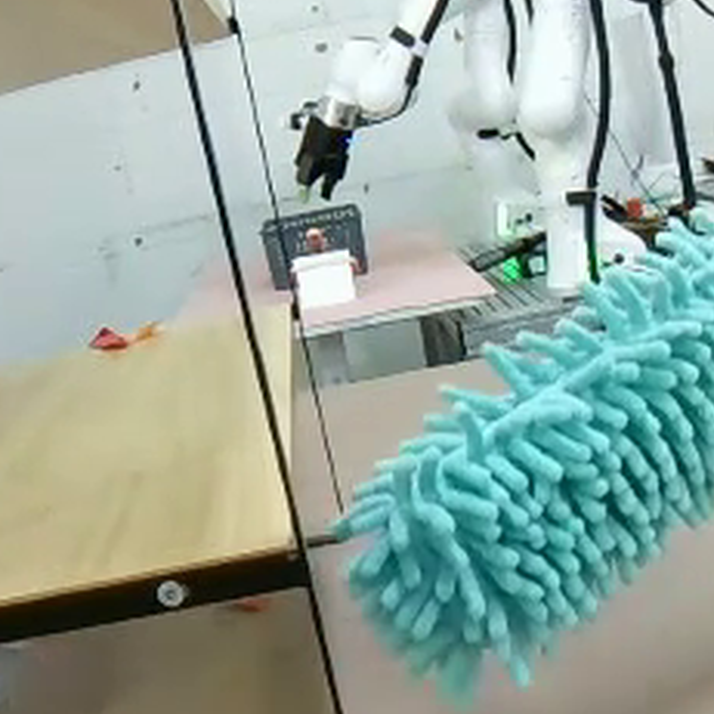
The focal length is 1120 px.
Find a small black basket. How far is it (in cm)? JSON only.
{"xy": [335, 224], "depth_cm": 214.5}
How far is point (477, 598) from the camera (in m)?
0.39
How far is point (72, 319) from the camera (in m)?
3.57
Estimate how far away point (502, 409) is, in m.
0.41
